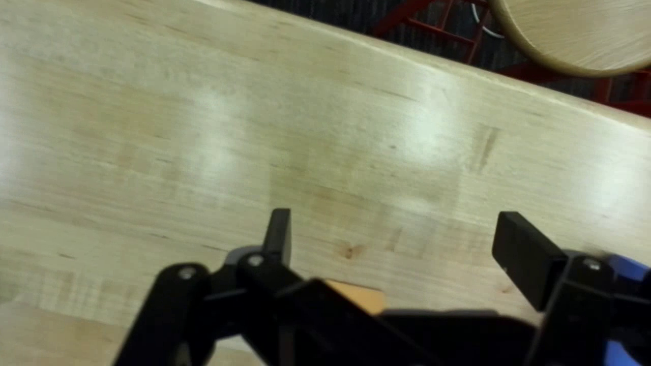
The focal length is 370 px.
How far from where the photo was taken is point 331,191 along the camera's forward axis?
0.192m

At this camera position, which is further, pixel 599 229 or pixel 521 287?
pixel 599 229

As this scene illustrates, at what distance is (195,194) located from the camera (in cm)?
19.2

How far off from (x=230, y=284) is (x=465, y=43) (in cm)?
107.6

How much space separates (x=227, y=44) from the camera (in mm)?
177

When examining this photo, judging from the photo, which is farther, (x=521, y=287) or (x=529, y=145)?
(x=529, y=145)

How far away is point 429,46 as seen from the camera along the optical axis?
1.038 metres

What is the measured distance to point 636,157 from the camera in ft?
0.630

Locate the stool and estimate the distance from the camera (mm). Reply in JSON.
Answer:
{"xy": [580, 30], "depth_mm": 608}

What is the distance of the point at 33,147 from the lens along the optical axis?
18.6 centimetres

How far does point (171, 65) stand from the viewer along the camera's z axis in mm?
179

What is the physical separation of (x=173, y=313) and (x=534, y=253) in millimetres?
118

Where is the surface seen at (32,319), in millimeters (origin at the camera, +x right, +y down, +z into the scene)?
(-161, 75, 205)

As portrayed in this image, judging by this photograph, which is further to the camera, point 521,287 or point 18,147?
point 18,147

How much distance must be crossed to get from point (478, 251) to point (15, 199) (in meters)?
0.243

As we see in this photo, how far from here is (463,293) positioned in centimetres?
20.6

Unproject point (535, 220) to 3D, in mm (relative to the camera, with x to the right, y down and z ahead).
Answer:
(111, 20, 198)

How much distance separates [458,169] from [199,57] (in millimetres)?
139
